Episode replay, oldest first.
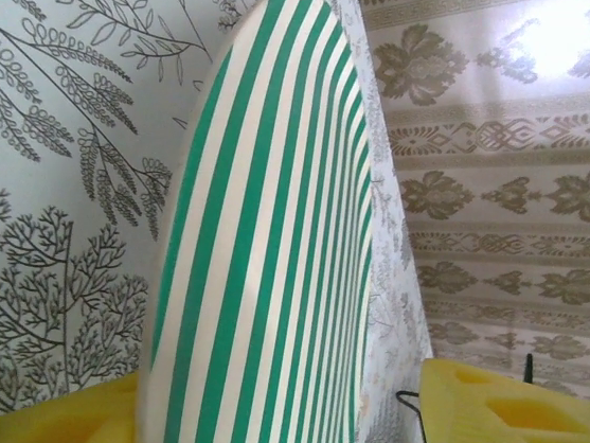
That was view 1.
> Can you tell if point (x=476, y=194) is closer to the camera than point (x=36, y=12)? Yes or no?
No
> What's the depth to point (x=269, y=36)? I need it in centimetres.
Approx. 8.9 centimetres
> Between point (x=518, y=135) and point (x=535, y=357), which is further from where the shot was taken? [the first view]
Point (x=535, y=357)
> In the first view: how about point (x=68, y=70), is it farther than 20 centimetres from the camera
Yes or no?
No
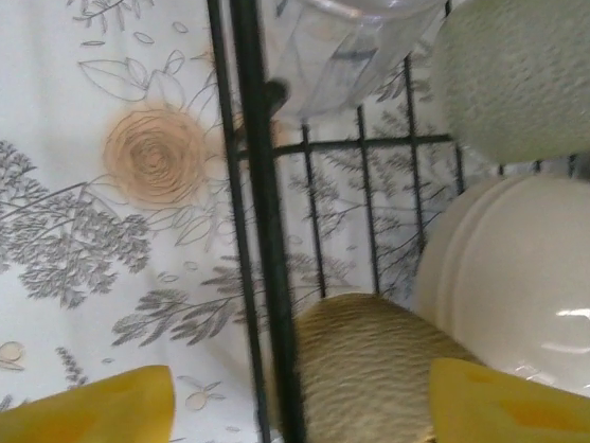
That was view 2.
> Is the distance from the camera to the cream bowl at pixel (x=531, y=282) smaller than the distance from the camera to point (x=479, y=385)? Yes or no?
No
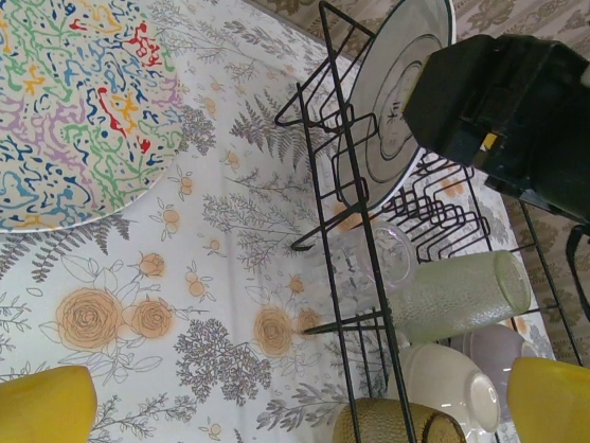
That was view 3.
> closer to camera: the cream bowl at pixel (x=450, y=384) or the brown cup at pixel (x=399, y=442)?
The brown cup
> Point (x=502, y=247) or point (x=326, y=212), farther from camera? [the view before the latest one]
Point (x=326, y=212)
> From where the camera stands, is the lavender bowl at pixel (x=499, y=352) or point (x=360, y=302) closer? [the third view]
Point (x=360, y=302)
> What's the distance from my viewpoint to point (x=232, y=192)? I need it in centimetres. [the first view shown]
Approx. 7.7 centimetres
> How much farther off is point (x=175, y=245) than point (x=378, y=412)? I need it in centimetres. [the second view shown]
Approx. 6.4 centimetres
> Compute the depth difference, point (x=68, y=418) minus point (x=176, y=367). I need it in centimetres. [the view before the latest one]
Approx. -9.9 centimetres
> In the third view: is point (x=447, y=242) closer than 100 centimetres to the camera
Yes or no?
Yes
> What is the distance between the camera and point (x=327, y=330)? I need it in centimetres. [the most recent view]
Approx. 38.0 centimetres
